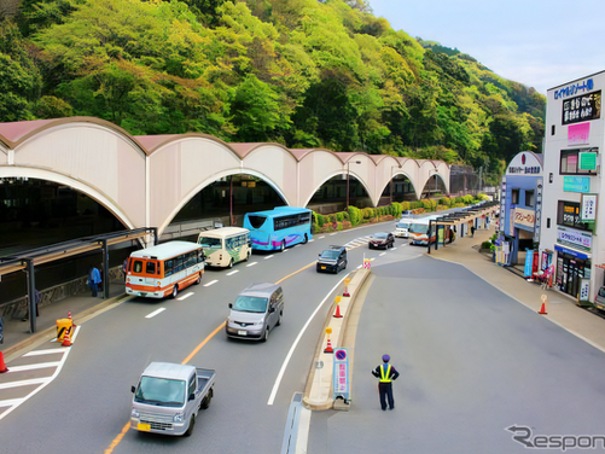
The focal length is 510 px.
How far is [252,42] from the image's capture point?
63.0m

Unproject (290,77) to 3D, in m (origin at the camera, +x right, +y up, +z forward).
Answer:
(-1.61, 19.59, 66.31)

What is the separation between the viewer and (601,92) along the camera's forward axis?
2638 cm

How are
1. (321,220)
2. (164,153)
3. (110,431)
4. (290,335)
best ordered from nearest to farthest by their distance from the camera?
(110,431) → (290,335) → (164,153) → (321,220)

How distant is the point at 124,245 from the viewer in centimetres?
3258

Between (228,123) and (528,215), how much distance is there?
31.3 meters

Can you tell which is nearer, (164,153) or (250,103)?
(164,153)

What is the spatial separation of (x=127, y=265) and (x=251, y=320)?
8.55 metres

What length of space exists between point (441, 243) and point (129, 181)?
29.7 meters

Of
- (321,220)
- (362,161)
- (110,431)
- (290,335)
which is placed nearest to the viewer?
(110,431)

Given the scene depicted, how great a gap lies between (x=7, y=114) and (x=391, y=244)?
32.2 m

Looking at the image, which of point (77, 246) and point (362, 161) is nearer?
point (77, 246)

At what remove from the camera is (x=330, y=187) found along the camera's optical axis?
73500mm

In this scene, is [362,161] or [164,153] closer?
[164,153]

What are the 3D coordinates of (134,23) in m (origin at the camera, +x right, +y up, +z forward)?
(-15.24, 18.46, 45.38)

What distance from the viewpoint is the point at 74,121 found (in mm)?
22904

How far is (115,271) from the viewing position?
2778cm

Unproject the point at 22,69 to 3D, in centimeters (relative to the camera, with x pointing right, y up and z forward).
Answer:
(-2112, 1187, 3752)

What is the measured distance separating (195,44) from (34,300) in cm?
3691

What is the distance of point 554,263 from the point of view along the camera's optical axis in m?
31.2

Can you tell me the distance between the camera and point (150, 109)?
43.5m

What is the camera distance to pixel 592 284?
26820 millimetres

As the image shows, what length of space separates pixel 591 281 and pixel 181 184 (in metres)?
24.0
